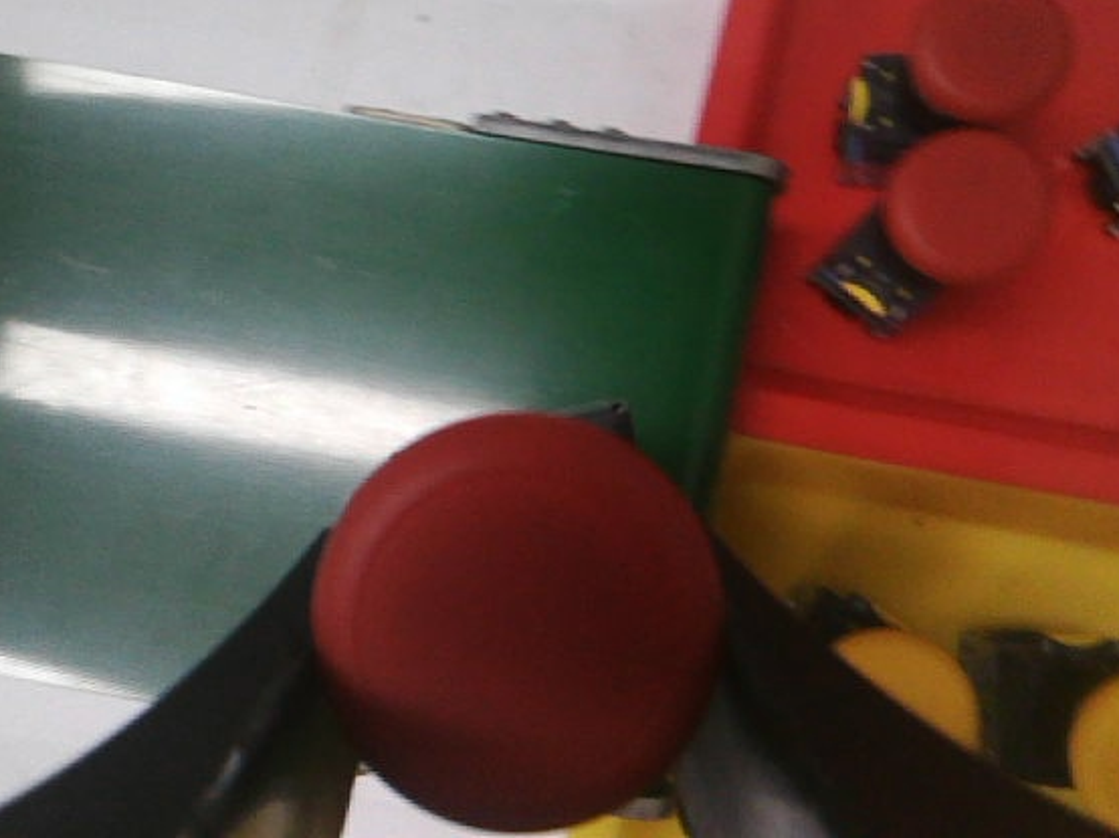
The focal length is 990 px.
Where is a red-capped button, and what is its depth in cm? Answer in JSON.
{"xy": [966, 206], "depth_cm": 23.2}
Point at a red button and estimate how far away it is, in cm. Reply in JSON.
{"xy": [518, 596], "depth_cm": 8.6}
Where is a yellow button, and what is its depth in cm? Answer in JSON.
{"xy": [903, 665], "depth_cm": 21.9}
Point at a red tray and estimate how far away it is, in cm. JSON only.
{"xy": [1025, 382], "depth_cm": 29.9}
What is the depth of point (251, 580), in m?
0.23
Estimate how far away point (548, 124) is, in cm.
25.0
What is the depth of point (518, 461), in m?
0.09
